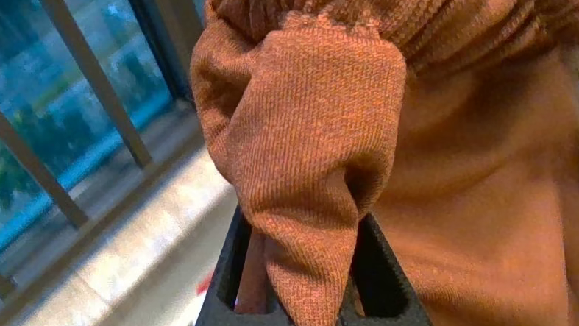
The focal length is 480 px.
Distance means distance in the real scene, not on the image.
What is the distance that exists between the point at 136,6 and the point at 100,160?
0.228 m

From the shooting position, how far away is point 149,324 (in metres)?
0.696

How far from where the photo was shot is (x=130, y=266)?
2.172 ft

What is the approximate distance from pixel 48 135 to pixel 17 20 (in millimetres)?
150

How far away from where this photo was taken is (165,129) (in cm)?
77.0

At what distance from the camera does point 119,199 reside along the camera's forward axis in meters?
0.671

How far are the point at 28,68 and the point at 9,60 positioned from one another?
2.4cm

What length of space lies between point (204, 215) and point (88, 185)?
17.7cm

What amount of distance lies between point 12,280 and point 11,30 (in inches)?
12.40

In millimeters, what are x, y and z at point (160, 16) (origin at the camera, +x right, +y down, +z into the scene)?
(-174, -195, 644)

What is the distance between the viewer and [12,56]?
0.553 meters

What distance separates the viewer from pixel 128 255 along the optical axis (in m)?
0.674

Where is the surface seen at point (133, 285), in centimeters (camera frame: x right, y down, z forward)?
(-21.7, 17.1, 64.1)

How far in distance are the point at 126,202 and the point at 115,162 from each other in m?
0.074

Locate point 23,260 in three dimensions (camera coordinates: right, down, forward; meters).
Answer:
(-0.361, 0.132, 0.618)

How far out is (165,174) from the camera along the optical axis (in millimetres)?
733

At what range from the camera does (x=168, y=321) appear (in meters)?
0.722

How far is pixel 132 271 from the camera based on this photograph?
2.153ft
